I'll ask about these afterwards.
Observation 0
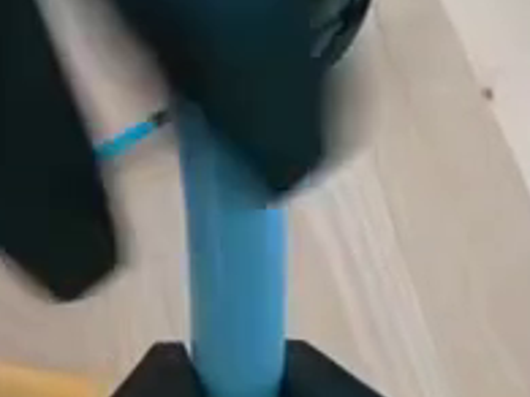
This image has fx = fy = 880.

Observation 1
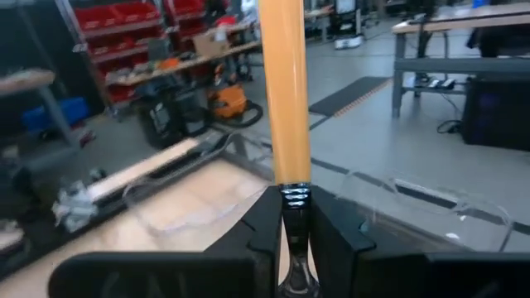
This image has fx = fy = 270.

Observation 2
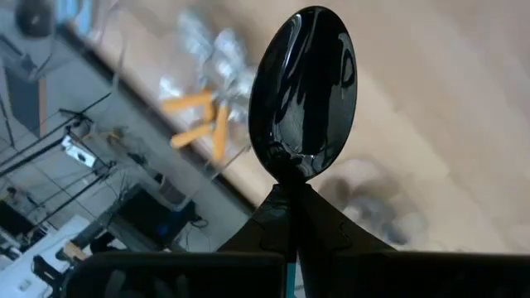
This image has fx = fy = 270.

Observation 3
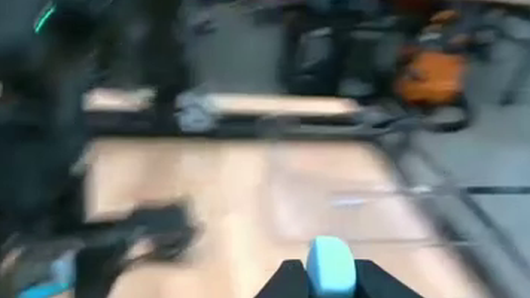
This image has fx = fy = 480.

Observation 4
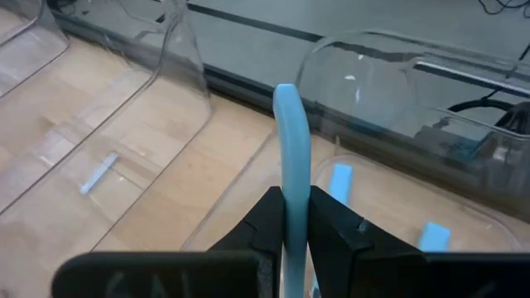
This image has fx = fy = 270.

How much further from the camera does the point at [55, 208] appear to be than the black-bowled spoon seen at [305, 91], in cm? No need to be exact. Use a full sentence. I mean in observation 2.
The distance from the camera to the point at [55, 208] exceeds that to the black-bowled spoon seen at [305, 91] by 297 cm.
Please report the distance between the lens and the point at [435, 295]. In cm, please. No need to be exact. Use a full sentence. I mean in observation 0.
Relative to the camera, the point at [435, 295] sits at a depth of 28 cm.
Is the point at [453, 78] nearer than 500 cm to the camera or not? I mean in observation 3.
yes
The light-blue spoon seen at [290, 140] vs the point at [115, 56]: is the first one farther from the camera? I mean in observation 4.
no
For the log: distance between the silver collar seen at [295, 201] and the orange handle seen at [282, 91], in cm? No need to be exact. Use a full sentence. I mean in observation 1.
Measured in 3D, the distance from the silver collar seen at [295, 201] to the orange handle seen at [282, 91] is 4 cm.
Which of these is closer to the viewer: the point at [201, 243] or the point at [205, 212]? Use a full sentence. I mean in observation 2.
Between the point at [205, 212] and the point at [201, 243], the nearer to the camera turns out to be the point at [205, 212].
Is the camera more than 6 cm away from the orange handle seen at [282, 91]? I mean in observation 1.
yes
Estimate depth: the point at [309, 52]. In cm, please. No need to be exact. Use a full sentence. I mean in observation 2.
Seen from the camera, the point at [309, 52] lies at a depth of 9 cm.
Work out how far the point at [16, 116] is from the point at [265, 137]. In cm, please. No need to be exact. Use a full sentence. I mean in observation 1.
The distance separating the point at [16, 116] and the point at [265, 137] is roughly 244 cm.
